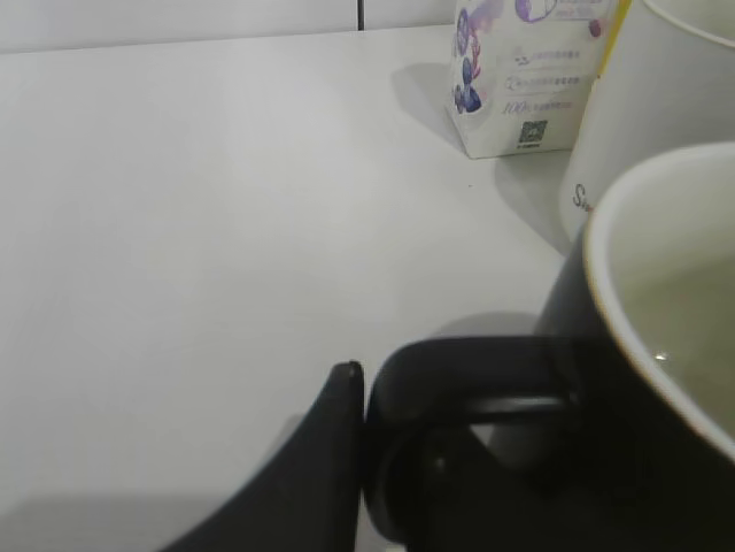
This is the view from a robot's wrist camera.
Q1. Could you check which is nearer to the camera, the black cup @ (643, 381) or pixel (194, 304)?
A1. The black cup @ (643, 381)

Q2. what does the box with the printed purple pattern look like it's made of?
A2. it looks like it's made of thin cardboard or carton paper.

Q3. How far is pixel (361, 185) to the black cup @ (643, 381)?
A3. 18.5 centimeters

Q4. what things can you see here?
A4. a black mug, a white cup, a printed carton, a white table

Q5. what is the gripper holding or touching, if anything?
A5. it seems to be at the handle of the black mug with the pale inside.

